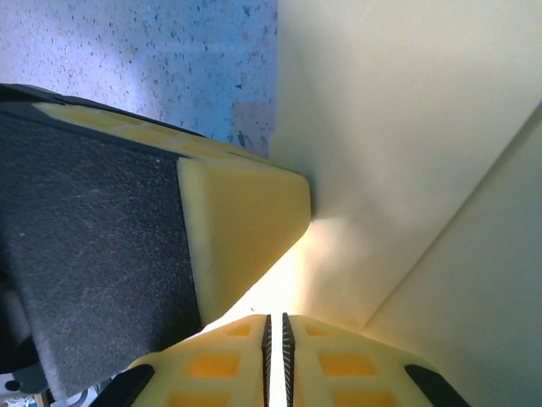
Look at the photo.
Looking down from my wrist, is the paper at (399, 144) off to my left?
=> Nope.
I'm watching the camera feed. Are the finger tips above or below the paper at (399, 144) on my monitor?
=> Below.
